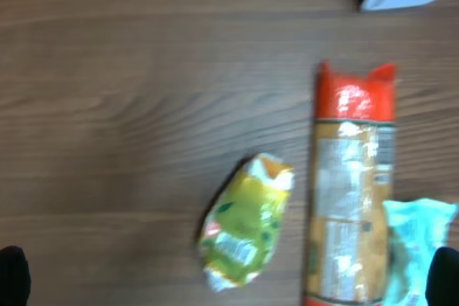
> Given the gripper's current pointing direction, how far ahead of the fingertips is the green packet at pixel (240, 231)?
About 0.219 metres along the axis.
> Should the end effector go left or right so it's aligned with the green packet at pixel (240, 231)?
Right, that's it.
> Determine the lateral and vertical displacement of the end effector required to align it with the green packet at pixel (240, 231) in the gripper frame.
Move 0.017 metres to the right and 0.175 metres down.
